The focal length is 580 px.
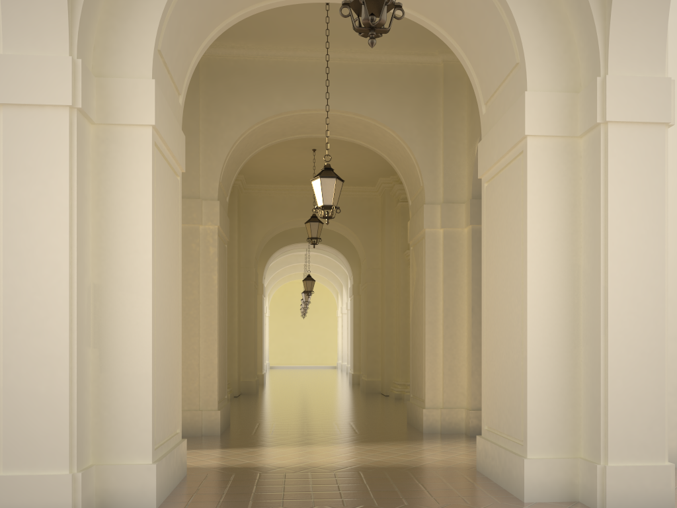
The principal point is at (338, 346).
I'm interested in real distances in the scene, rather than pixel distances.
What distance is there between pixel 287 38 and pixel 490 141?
15.6 ft

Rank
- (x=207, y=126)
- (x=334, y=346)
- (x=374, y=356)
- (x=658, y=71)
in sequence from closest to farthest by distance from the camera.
(x=658, y=71)
(x=207, y=126)
(x=374, y=356)
(x=334, y=346)

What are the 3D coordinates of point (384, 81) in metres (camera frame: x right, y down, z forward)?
(0.80, -4.63, 10.10)

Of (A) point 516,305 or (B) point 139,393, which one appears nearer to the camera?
(B) point 139,393

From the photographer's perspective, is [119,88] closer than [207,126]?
Yes

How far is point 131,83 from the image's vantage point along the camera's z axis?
5360 mm

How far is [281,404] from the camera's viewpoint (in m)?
15.1

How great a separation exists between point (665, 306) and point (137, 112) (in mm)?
5211

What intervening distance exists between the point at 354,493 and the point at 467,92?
24.6 feet

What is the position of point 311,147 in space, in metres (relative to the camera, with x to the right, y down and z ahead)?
(-0.69, -5.08, 14.82)

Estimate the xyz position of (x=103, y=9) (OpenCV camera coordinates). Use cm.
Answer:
(-218, -313, 538)

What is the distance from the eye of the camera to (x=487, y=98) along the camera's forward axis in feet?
22.1

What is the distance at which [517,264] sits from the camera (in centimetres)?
591

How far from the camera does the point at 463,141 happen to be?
1011 centimetres

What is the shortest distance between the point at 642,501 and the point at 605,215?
265 centimetres

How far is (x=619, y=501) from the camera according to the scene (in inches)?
208

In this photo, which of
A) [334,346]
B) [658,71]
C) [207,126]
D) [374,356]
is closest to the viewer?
[658,71]

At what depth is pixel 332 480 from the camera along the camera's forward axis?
6538 mm

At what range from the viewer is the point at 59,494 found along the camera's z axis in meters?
4.93

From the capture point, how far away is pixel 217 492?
19.7 feet

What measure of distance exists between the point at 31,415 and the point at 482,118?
5.86m

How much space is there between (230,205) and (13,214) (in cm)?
1279

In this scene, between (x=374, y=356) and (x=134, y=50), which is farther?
(x=374, y=356)
